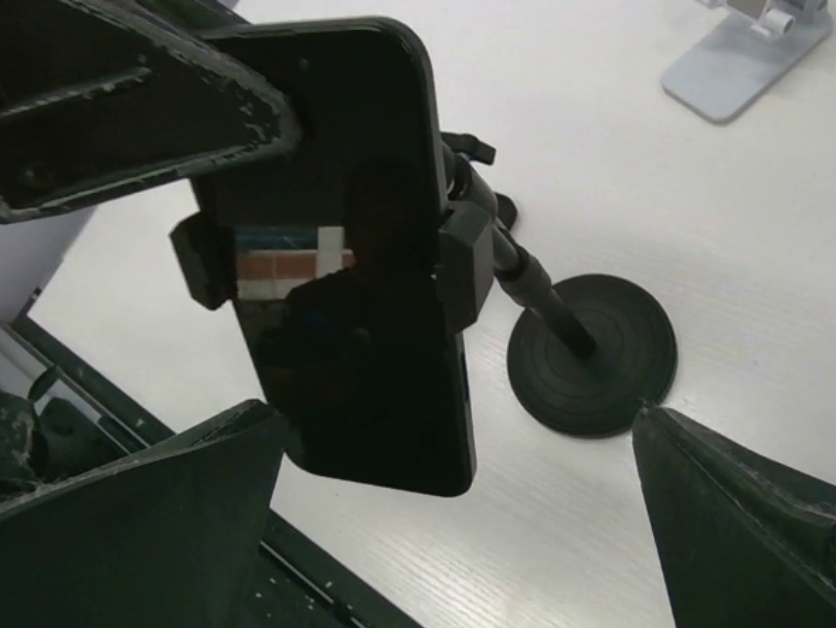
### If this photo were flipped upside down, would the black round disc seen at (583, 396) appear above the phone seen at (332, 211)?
Yes.

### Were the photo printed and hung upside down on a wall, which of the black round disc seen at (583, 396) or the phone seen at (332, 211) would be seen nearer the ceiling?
The black round disc.

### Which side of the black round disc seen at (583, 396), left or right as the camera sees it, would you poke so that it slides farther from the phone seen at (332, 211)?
Left.

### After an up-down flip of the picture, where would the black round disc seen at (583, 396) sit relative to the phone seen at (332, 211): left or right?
Right.

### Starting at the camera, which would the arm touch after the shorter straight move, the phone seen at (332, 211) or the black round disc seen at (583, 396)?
The phone.

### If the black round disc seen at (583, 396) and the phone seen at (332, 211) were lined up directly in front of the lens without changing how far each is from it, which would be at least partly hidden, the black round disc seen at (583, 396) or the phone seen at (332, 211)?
The black round disc.

